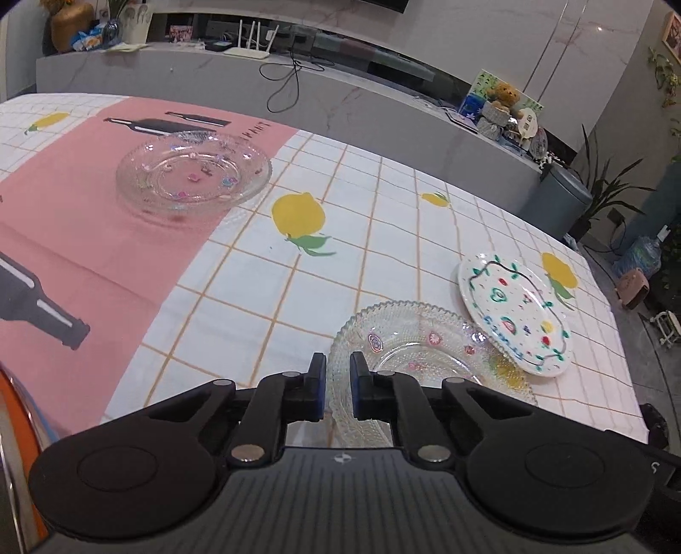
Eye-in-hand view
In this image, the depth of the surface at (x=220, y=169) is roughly 27.7cm.
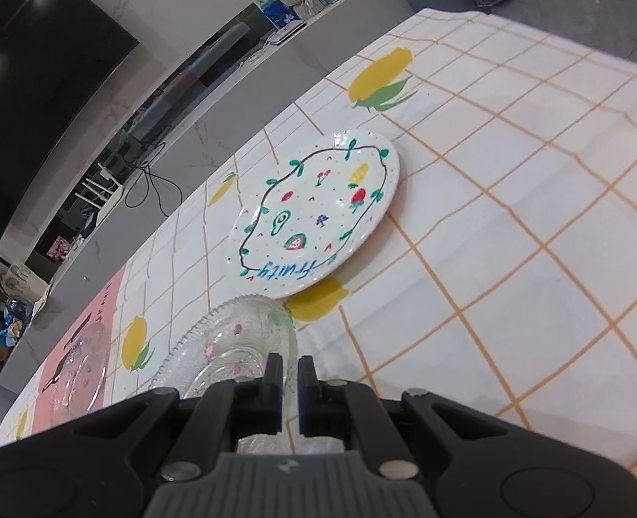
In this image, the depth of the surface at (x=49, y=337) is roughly 158.4cm.
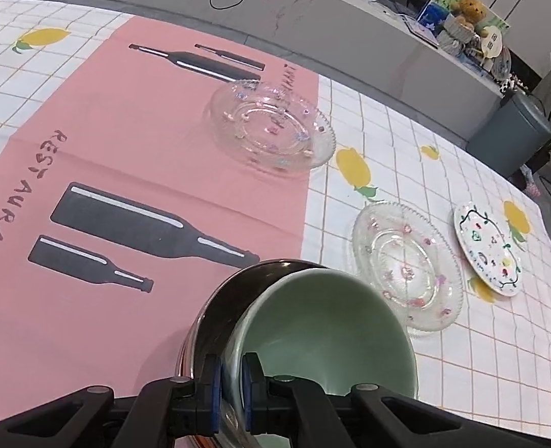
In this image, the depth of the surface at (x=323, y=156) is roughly 42.5cm.
